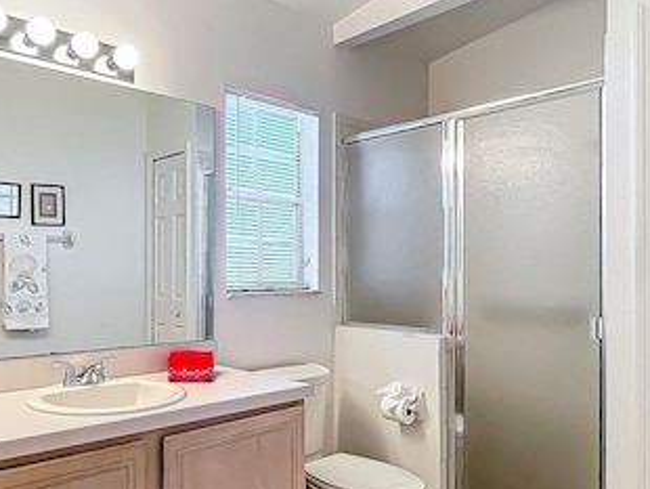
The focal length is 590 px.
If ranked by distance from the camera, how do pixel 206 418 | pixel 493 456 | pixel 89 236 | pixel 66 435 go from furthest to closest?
pixel 493 456 → pixel 89 236 → pixel 206 418 → pixel 66 435

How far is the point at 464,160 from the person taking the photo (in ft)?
8.78

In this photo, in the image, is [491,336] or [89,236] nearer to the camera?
[89,236]

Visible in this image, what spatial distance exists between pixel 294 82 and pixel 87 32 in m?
1.05

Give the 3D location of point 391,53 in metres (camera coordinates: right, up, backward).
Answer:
(0.33, 1.05, -3.38)

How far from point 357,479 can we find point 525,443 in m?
0.71

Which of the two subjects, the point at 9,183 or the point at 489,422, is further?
the point at 489,422

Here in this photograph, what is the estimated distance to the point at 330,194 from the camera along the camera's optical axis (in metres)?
2.97

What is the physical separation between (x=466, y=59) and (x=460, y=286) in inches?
61.9

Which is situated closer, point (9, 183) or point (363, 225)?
point (9, 183)

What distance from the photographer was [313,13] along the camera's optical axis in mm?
2859

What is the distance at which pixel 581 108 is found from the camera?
2353 millimetres

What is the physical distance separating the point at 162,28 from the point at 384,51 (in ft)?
4.79

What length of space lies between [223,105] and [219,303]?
2.72ft

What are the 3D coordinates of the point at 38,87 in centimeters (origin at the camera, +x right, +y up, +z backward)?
(-97, 53, -187)

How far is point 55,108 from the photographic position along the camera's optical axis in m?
1.91

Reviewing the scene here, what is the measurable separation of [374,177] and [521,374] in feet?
3.70

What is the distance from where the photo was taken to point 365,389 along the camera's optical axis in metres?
2.88

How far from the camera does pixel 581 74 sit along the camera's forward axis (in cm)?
318

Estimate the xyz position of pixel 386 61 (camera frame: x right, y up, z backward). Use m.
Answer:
(0.31, 1.00, -3.36)

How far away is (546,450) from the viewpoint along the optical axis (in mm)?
2410

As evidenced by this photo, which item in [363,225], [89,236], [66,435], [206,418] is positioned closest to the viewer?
[66,435]

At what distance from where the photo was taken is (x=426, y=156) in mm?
2801
